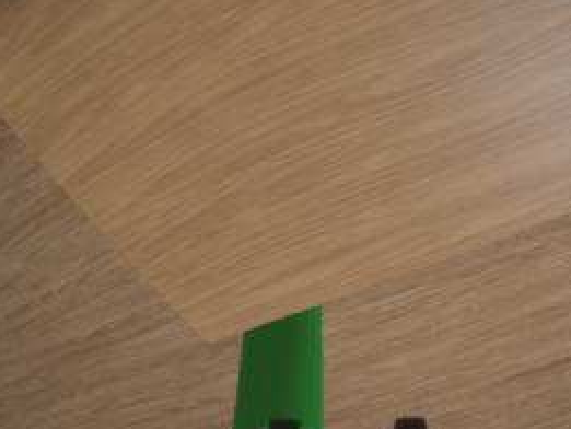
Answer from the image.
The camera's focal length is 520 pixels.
Query: How far does the camera sit from the spot at (x=141, y=250)?
(1) 341 mm
(2) 178 mm
Result: (1)
Query: Say the depth of the spot at (x=152, y=156).
(1) 550 mm
(2) 297 mm
(3) 161 mm
(4) 1019 mm
Result: (2)
Query: what depth is the spot at (x=353, y=239) at
(1) 160 mm
(2) 328 mm
Result: (2)
